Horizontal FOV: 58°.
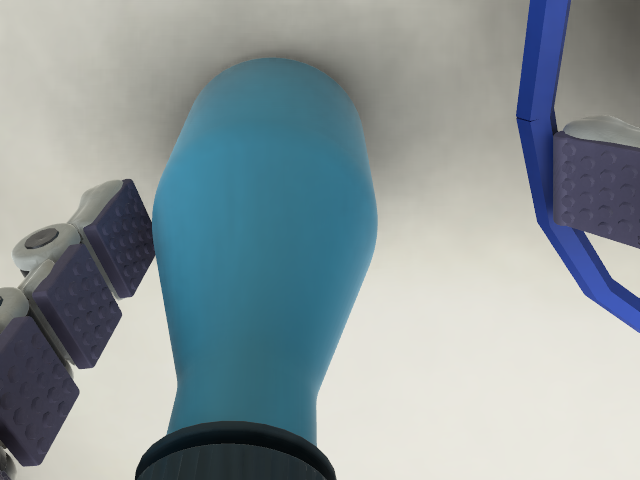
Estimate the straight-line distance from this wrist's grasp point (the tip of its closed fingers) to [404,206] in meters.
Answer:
0.056

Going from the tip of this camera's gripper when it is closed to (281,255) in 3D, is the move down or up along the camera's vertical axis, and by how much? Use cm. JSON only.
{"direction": "down", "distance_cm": 1.9}

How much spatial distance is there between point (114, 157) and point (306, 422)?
132 mm

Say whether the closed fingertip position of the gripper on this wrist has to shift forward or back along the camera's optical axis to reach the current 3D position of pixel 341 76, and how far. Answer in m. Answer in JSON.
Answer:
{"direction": "forward", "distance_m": 0.026}

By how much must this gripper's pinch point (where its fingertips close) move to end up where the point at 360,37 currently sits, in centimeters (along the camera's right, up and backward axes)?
(0.3, 4.3, -1.9)

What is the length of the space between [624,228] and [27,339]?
11.9 centimetres

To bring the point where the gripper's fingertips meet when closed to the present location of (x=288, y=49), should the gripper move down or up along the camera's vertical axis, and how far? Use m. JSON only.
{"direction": "up", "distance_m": 0.040}

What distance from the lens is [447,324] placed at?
232 millimetres

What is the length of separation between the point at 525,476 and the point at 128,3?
0.905ft

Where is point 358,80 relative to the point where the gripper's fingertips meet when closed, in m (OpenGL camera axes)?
(0.003, 0.032, -0.026)

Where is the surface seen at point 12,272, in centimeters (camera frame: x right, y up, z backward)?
(-11.6, -1.2, -21.7)

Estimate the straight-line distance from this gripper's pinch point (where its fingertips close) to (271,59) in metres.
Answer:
0.045

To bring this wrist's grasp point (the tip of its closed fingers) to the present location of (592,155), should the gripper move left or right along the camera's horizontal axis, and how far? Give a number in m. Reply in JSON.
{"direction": "right", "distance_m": 0.046}

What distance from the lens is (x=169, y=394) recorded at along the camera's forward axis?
256 millimetres

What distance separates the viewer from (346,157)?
13.3cm

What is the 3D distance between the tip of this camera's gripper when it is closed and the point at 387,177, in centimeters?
4.8

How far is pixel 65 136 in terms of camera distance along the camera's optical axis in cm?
18.5

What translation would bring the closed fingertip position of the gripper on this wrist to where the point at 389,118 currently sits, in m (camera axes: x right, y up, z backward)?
(0.013, 0.022, -0.033)

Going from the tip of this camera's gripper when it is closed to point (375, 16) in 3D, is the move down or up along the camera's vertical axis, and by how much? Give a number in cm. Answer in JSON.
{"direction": "up", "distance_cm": 4.8}

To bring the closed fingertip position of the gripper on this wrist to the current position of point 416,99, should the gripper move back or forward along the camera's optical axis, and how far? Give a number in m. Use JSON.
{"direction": "forward", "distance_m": 0.030}
